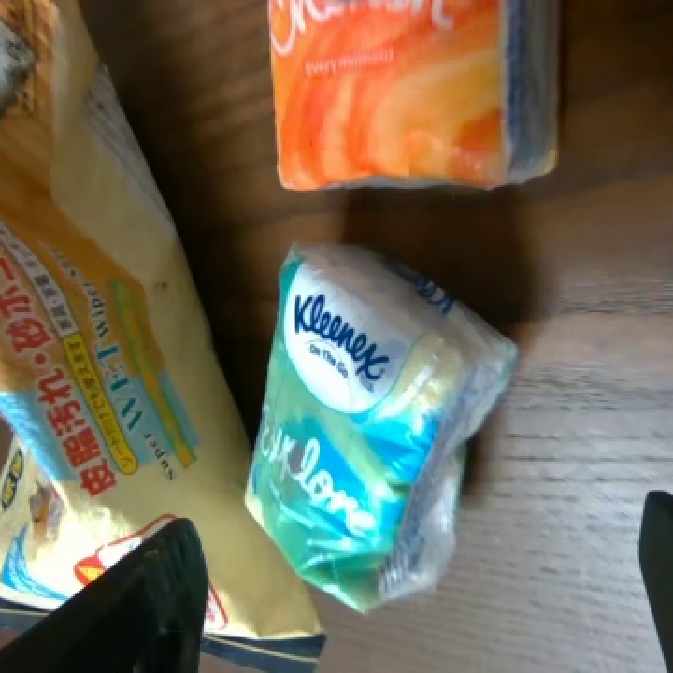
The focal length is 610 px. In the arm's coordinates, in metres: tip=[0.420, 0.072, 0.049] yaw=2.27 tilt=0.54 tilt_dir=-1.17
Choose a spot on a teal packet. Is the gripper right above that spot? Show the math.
Teal packet: pixel (391, 365)
Going straight down, the gripper lands at: (528, 422)
Gap right in the image ≈ -0.015 m
Gap up in the image ≈ 0.023 m
Image right, in the arm's axes = (cos(yaw), sin(yaw)) = (cos(2.27), sin(2.27)) = (-0.644, 0.765)
Image up, in the arm's axes = (-sin(yaw), cos(yaw)) = (-0.765, -0.644)
Move = gap right × image right + gap up × image up = -0.015 × (-0.644, 0.765) + 0.023 × (-0.765, -0.644) = (-0.008, -0.026) m
Target = tip + move = (0.420, 0.072) + (-0.008, -0.026) = (0.412, 0.046) m
Length of the move = √((-0.008)² + (-0.026)²) = 0.027 m
Lined up (within 0.02 m)? 0.027 ≥ 0.02, so no
